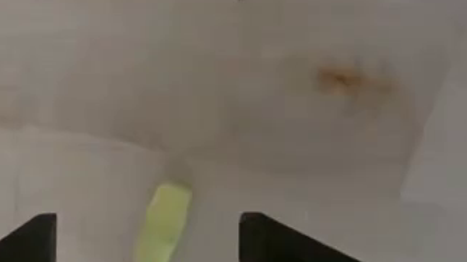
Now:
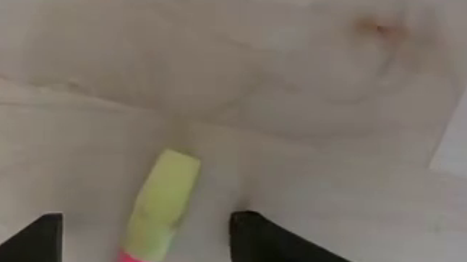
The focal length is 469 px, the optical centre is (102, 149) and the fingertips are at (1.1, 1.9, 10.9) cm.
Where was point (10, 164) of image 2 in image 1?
[43, 191]
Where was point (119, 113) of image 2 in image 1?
[123, 151]
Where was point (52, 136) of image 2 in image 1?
[73, 169]
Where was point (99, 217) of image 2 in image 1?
[113, 235]
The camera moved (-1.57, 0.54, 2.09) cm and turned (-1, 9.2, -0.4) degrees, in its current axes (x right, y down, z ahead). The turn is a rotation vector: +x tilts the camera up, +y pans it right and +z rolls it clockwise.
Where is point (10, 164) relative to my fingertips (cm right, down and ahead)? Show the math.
In image 1: (43, 191)
Lens distortion: small
Without the rotation = (43, 191) rotated by (1, -9.2, 0.4) degrees = (-36, 183)
Disparity in x = -36 - 10 = -46 px
Pixels from centre = -36 - 102 = -138 px
Depth = (focal length · move right - pixels from centre · move ahead) / disparity = (469 · (-1.57) - (-138) · 2.09) / (-46) = (-736.33 - (-288.42)) / (-46) = -447.91 / (-46) = 9.7 cm
Right of the camera = (x - centre x) · depth / focal length = (10 - 102) · 9.7 / 469 = -1.9 cm
Down from the camera = (y - centre y) · depth / focal length = (164 - 149) · 9.7 / 469 = 0.3 cm
Offset = (right, down, depth) - fingertips = (-1.9, 0.3, 9.7) - (1.1, 1.9, 10.9) = (-3.0, -1.6, -1.2) cm
If I closed now, would that point be between the fingertips? no
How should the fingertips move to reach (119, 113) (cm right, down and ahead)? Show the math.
In image 1: (123, 151)
Lens distortion: small
Without the rotation = (123, 151) rotated by (1, -9.2, 0.4) degrees = (47, 143)
Disparity in x = 47 - 119 = -72 px
Pixels from centre = 47 - 102 = -55 px
Depth = (focal length · move right - pixels from centre · move ahead) / disparity = (469 · (-1.57) - (-55) · 2.09) / (-72) = (-736.33 - (-114.95)) / (-72) = -621.38 / (-72) = 8.6 cm
Right of the camera = (x - centre x) · depth / focal length = (119 - 102) · 8.6 / 469 = 0.3 cm
Down from the camera = (y - centre y) · depth / focal length = (113 - 149) · 8.6 / 469 = -0.7 cm
Offset = (right, down, depth) - fingertips = (0.3, -0.7, 8.6) - (1.1, 1.9, 10.9) = (-0.8, -2.6, -2.3) cm
If I closed now, would that point be between the fingertips? no
